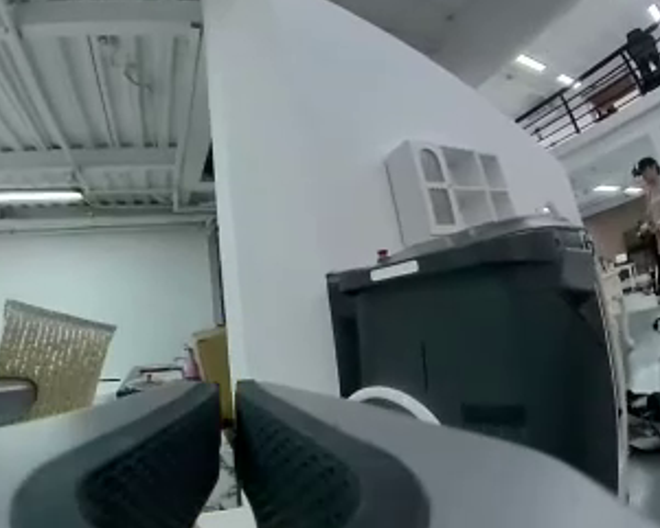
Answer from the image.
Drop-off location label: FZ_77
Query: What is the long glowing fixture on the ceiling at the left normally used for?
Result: It is used to light up the room.
Query: what depth is the spot at [404, 27] at
Tell me briefly.
Result: About 4.76 metres from the camera.
Query: Does the point near [55, 351] fall at a range of less than 0.1 metres from the camera?
Result: No.
Query: In this image, which is closer: the spot at [494, 141] or the spot at [303, 14]? Tell me briefly.
Result: That would be the spot at [303, 14].
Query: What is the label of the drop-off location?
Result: FZ_77
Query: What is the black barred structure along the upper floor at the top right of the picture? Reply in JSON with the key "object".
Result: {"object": "railing"}
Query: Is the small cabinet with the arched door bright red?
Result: No, the small cabinet is white.
